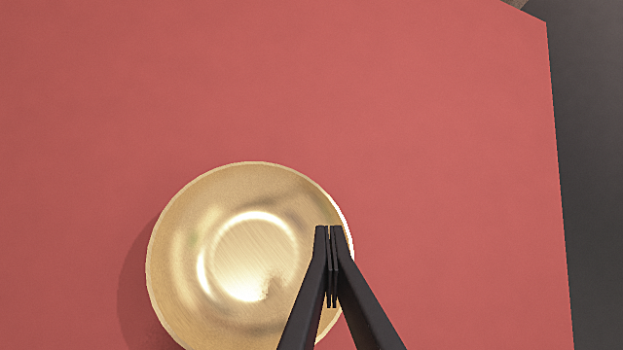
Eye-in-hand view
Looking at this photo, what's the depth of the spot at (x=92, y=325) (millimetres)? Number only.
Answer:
233
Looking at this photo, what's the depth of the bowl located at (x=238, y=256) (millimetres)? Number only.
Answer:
275
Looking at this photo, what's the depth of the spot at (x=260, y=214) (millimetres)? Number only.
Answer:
297
